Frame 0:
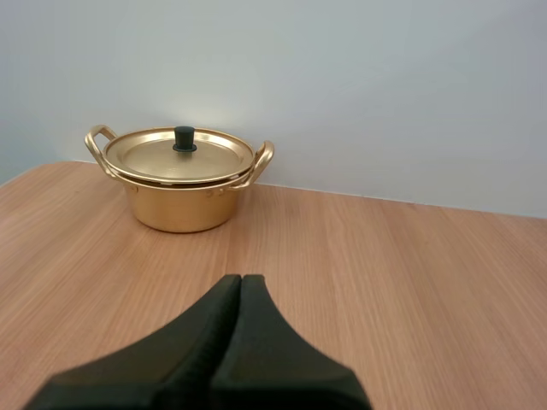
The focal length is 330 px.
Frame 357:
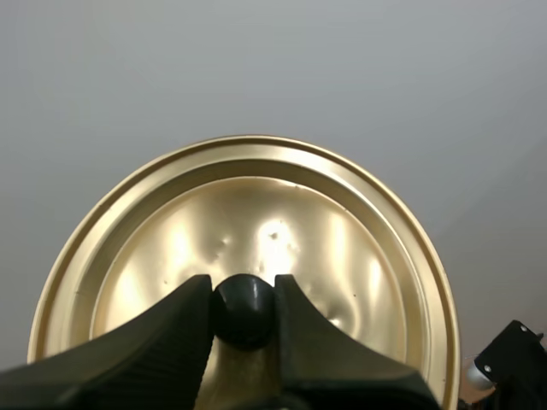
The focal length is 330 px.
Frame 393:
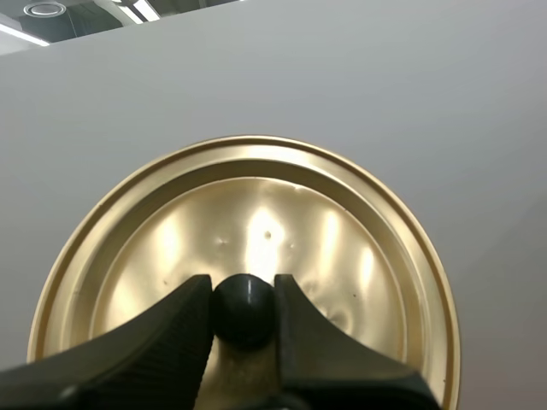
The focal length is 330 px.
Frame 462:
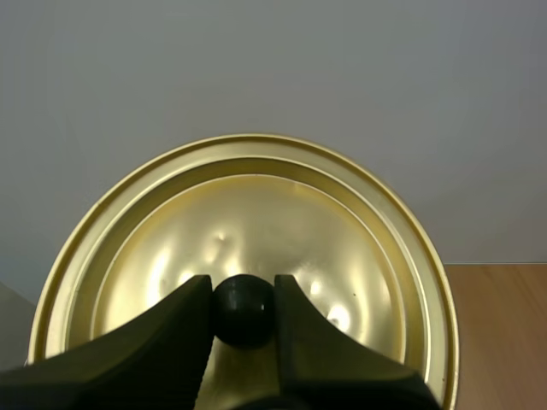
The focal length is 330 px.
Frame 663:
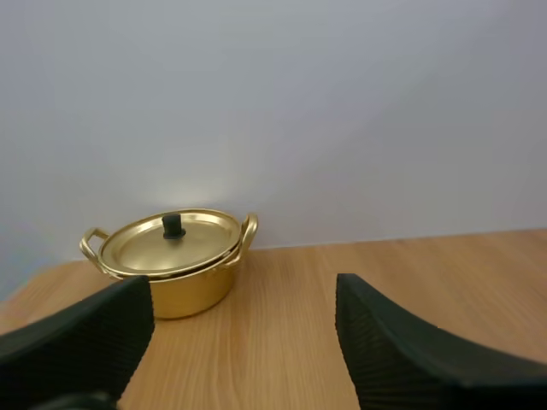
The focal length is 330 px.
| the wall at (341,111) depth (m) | 0.445 |
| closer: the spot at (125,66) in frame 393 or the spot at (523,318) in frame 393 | spot at (125,66) in frame 393 |
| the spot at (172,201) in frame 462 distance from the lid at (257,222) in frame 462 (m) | 0.042 |
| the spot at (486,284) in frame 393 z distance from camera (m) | 0.541 |
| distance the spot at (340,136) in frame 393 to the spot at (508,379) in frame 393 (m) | 0.541 |
